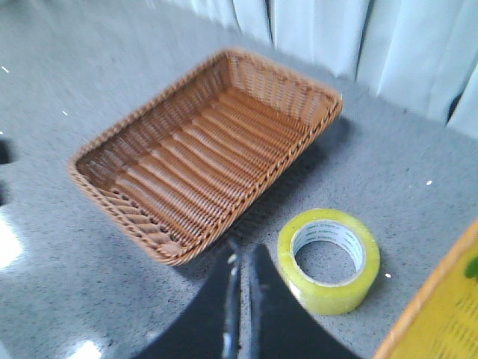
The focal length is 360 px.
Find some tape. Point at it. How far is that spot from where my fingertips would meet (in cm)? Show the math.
Where the fingertips would meet: at (244, 271), depth ≈ 11.7 cm
Tape: at (334, 226), depth ≈ 43.6 cm
Ahead = object depth - fingertip depth = 43.6 - 11.7 = 31.9 cm
Right of the fingertips ≈ 10.9 cm
Down from the fingertips ≈ 3.3 cm
Straight-line distance = sqrt(ahead^2 + right^2 + down^2) = sqrt(31.9^2 + 10.9^2 + 3.3^2) = 33.9 cm
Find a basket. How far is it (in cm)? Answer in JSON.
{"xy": [181, 166], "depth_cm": 55.3}
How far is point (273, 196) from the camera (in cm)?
51.7
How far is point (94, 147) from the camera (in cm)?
52.0
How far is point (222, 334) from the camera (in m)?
0.068
